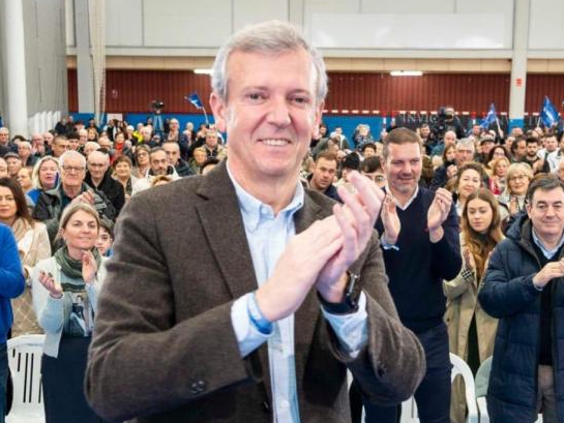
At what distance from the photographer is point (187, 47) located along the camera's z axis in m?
20.9

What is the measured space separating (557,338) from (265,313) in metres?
2.69

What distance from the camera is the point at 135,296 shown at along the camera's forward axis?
1.20 m

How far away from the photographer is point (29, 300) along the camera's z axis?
4.73 meters

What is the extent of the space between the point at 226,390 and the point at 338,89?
22322mm

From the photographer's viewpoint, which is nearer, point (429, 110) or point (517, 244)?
point (517, 244)

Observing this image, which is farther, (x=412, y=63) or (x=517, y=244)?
(x=412, y=63)

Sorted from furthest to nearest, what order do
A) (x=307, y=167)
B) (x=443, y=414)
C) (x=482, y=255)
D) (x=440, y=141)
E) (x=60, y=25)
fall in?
(x=60, y=25) → (x=440, y=141) → (x=307, y=167) → (x=482, y=255) → (x=443, y=414)

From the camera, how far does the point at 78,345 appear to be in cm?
372

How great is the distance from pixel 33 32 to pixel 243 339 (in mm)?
18927

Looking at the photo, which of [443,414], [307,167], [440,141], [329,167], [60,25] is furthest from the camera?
[60,25]

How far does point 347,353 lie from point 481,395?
10.0 ft

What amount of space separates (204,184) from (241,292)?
0.66ft

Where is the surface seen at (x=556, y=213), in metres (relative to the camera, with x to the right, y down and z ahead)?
(1.18, 0.01, 3.50)

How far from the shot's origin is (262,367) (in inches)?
47.9

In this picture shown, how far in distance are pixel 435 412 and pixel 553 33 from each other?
61.6ft

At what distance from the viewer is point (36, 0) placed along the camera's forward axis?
1873 centimetres

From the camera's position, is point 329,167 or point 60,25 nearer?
point 329,167

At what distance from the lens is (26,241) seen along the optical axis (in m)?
4.73

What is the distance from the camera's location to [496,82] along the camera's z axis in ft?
73.7

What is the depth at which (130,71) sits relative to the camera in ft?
74.7

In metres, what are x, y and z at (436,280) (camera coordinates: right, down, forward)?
(0.69, 0.31, 3.63)

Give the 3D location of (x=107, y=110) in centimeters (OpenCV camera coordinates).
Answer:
(-505, -292, 2300)
